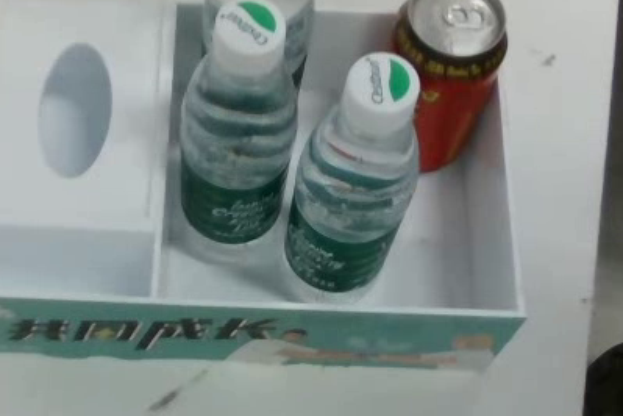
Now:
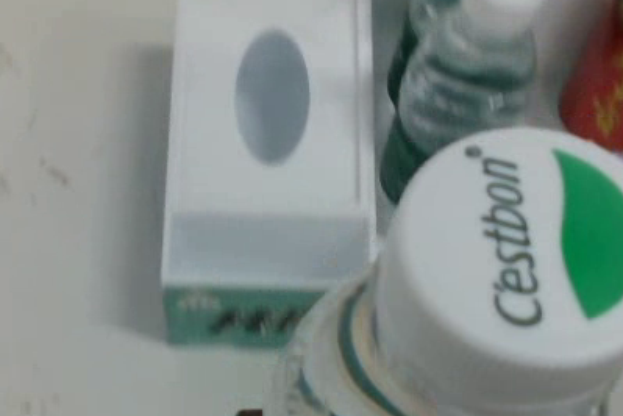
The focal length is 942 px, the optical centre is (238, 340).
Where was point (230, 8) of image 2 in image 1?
[40, 22]
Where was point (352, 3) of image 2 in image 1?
[159, 22]
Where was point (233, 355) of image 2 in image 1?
[41, 360]
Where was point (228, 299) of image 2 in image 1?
[21, 310]
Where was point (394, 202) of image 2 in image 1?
[193, 216]
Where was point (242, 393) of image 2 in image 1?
[47, 396]
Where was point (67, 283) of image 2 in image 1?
out of view
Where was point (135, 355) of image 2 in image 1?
out of view
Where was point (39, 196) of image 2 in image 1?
out of view
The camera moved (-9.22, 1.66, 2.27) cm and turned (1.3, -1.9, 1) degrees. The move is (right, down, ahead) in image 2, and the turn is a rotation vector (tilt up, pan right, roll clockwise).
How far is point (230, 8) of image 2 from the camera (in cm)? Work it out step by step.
Same point in image 1: (40, 22)
Lens distortion: small
With the camera's turn undone = (40, 22) rotated by (-1.3, 1.9, -1) degrees = (68, 51)
Shift in x = 68 − 230 = -162 px
Pixels from centre = 68 − 238 = -170 px
Depth = (focal length × move right − pixels from centre × move ahead) ÷ shift = (942 × (-9.22) − (-170) × 2.27) ÷ (-162) = (-8685.24 − (-385.9)) ÷ (-162) = -8299.34 ÷ (-162) = 51.2 cm
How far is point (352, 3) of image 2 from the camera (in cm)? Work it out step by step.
Same point in image 1: (159, 22)
Lens distortion: small
With the camera's turn undone = (159, 22) rotated by (-1.3, 1.9, -1) degrees = (186, 47)
Shift in x = 186 − 352 = -166 px
Pixels from centre = 186 − 238 = -52 px
Depth = (focal length × move right − pixels from centre × move ahead) ÷ shift = (942 × (-9.22) − (-52) × 2.27) ÷ (-166) = (-8685.24 − (-118.04)) ÷ (-166) = -8567.2 ÷ (-166) = 51.6 cm
